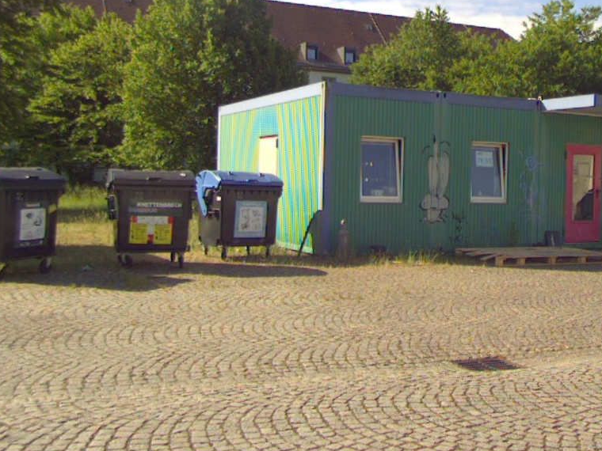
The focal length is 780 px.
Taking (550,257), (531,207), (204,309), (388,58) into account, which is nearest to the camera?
(204,309)

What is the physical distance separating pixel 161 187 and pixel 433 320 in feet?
18.0

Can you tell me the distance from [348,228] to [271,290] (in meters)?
4.92

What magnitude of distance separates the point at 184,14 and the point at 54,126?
2243 centimetres

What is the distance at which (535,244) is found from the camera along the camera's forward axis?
13721 mm

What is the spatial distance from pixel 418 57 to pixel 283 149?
4617 centimetres

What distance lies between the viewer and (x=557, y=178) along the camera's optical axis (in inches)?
628

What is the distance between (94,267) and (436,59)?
52830mm

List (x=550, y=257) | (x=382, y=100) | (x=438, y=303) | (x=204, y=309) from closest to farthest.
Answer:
(x=204, y=309)
(x=438, y=303)
(x=550, y=257)
(x=382, y=100)

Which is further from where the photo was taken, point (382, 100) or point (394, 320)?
point (382, 100)

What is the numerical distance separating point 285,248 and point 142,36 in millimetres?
28234

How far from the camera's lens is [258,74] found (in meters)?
37.4

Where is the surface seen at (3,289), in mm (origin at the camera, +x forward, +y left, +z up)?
(9010, 3277, -671)

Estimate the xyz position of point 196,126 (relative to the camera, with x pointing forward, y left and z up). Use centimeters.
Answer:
(3877, 507, 467)

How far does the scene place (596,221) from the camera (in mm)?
16488

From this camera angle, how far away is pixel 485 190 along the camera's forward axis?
1535 cm

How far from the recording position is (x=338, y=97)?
45.1ft

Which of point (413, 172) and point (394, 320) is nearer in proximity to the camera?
point (394, 320)

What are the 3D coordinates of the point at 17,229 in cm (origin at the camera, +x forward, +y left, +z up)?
(1088, 379, -5)

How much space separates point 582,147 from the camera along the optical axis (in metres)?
17.8

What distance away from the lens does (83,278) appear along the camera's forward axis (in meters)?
9.78

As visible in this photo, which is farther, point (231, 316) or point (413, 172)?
point (413, 172)

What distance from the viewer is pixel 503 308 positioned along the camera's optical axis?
28.2 ft
